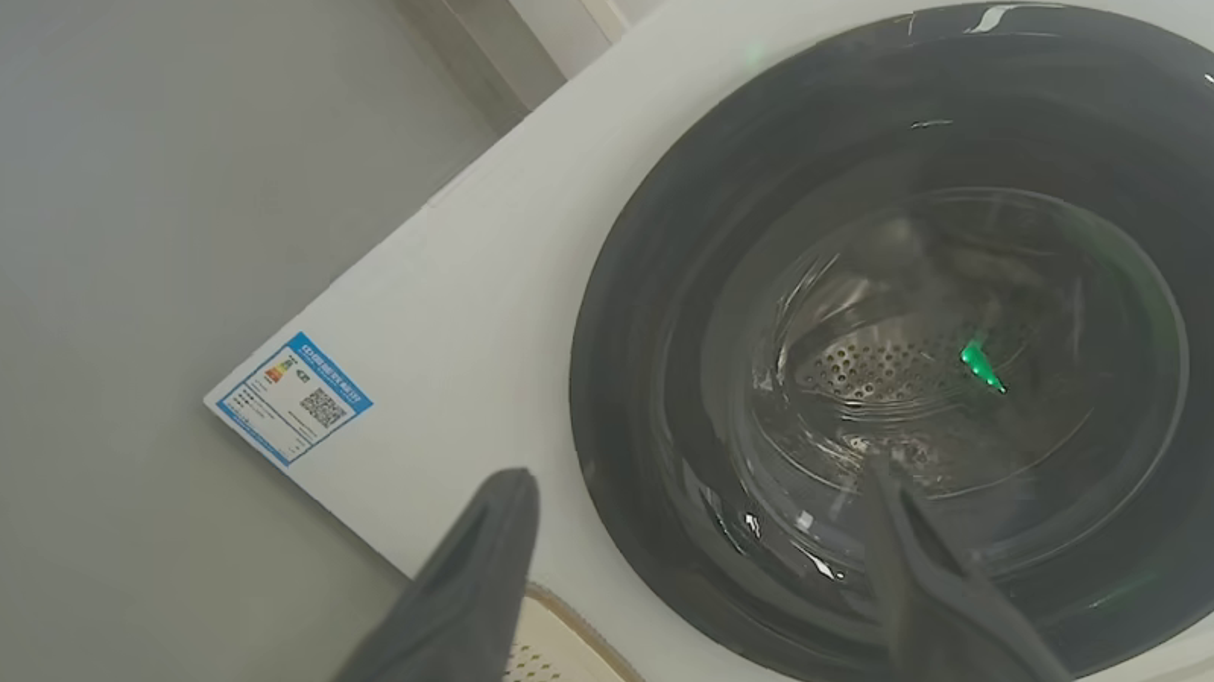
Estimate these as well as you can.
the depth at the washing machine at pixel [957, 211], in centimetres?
~42.1 cm
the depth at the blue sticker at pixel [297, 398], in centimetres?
~50.4 cm
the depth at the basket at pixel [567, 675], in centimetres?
~57.2 cm
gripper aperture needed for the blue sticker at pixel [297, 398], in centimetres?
~6.4 cm
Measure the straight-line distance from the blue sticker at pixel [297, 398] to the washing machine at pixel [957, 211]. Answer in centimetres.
~43.7 cm
